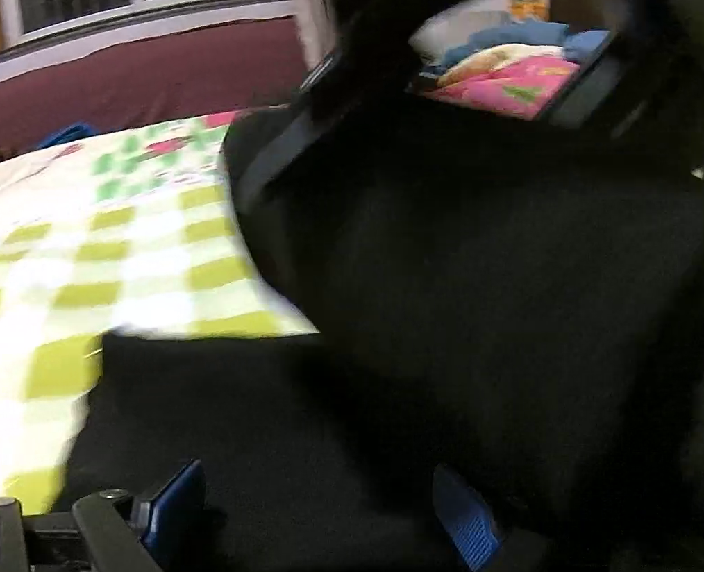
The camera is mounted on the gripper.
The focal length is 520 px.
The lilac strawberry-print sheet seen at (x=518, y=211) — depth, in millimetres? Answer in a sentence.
I can't answer that: there isn't a lilac strawberry-print sheet in the photo.

